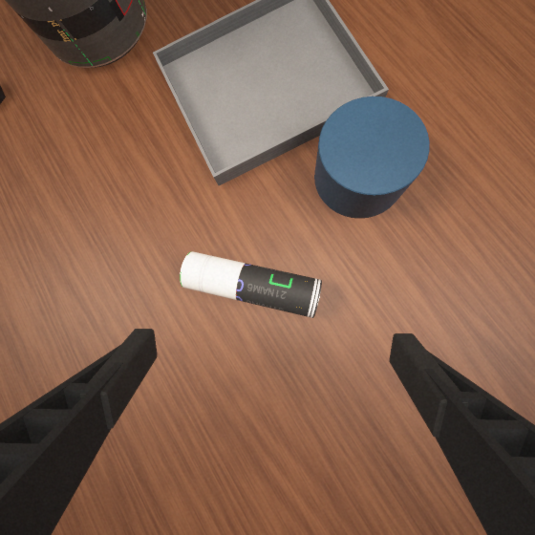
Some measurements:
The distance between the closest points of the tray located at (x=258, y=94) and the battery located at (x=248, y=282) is 0.040m.
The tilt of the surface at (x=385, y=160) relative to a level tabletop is 0 degrees.
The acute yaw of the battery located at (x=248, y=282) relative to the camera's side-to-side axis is 13 degrees.
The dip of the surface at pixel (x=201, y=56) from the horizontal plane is 0 degrees.
